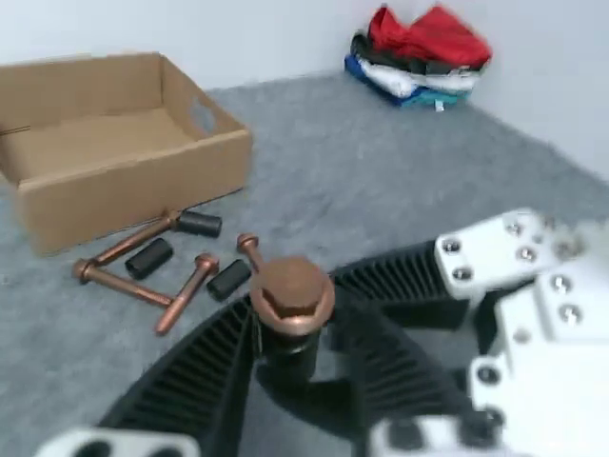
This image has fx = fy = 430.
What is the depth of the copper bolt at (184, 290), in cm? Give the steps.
Real size ≈ 6.8 cm
Edge pixels: (156, 325), (213, 256)
Size in pixels = √((213 - 156)² + (325 - 256)²) = 89 px
Distance from the camera = focal length · real size / size in pixels = 430 · 6.8 / 89 = 32.9 cm
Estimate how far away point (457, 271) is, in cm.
13.0
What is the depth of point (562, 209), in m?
0.524
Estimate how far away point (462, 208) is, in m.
0.484
